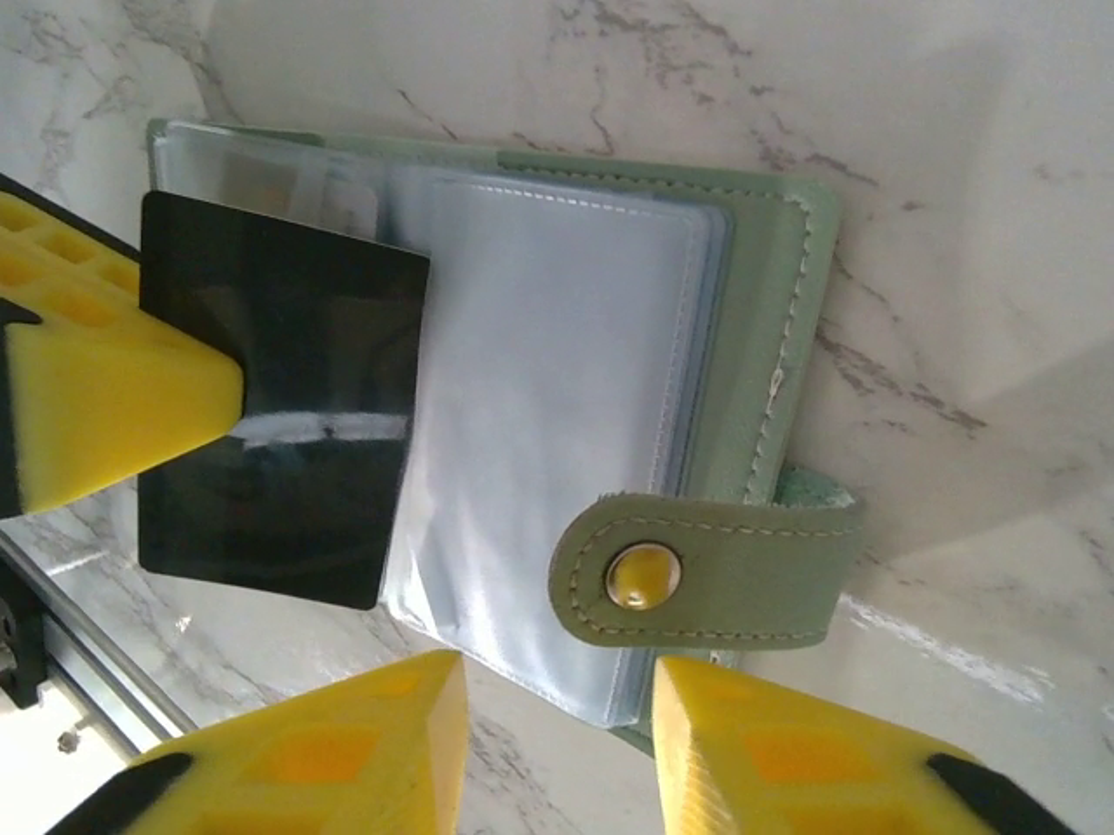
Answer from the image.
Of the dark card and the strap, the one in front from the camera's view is the strap.
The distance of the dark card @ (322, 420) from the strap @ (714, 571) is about 8.5cm.
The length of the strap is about 4.2cm.
